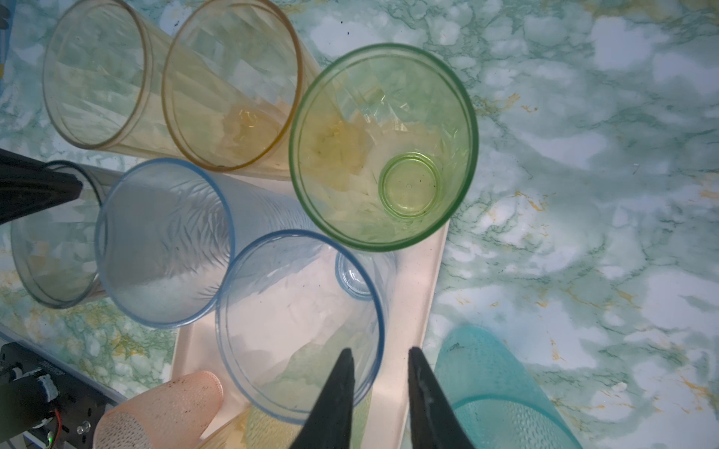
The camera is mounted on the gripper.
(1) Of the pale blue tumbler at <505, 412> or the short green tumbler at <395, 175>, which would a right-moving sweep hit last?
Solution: the pale blue tumbler
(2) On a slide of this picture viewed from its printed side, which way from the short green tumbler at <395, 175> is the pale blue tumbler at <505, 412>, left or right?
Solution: right
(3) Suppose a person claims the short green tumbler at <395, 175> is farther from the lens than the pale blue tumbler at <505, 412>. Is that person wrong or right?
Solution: right
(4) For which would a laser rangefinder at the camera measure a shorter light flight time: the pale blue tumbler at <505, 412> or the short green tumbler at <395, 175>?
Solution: the pale blue tumbler
